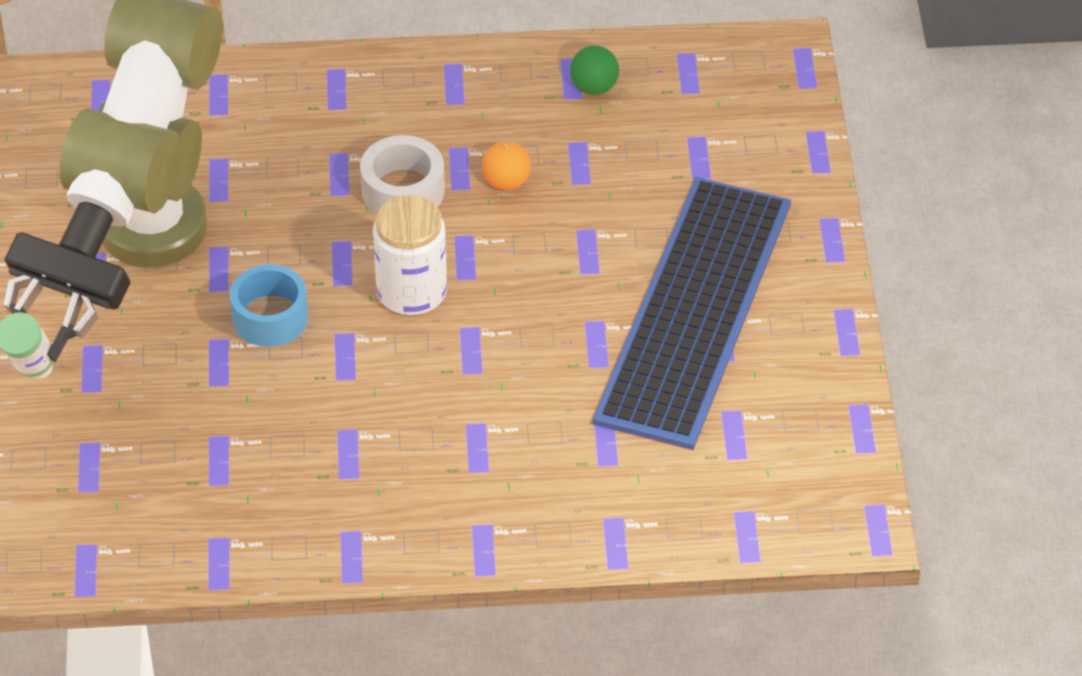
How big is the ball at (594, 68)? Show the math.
True span ≈ 6.5 cm
Opposite edges: (594, 46), (594, 95)
Apparent span = 95 - 46 = 49 px
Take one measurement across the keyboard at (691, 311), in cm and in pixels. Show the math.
True span ≈ 13.1 cm
Opposite edges: (646, 293), (740, 331)
Apparent span = √((740 - 646)² + (331 - 293)²) = 101 px
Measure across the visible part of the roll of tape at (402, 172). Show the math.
True span ≈ 10.7 cm
Opposite edges: (361, 177), (443, 168)
Apparent span = √((443 - 361)² + (177 - 168)²) = 82 px
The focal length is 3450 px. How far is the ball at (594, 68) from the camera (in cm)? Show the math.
Depth = focal length · true span / apparent span = 3450 · 6.5 / 49 = 457.7 cm
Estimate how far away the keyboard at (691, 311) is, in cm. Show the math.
Depth = focal length · true span / apparent span = 3450 · 13.1 / 101 = 447.5 cm
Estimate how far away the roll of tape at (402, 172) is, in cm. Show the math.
Depth = focal length · true span / apparent span = 3450 · 10.7 / 82 = 450.2 cm
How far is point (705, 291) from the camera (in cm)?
437.4
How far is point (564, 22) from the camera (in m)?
5.931
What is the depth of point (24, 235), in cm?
419.2
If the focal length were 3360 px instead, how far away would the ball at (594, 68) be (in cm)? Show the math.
Depth = focal length · true span / apparent span = 3360 · 6.5 / 49 = 445.7 cm
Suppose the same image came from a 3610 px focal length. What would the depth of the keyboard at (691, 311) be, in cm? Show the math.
Depth = focal length · true span / apparent span = 3610 · 13.1 / 101 = 468.2 cm
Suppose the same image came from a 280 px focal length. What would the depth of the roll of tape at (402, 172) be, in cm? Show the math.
Depth = focal length · true span / apparent span = 280 · 10.7 / 82 = 36.5 cm
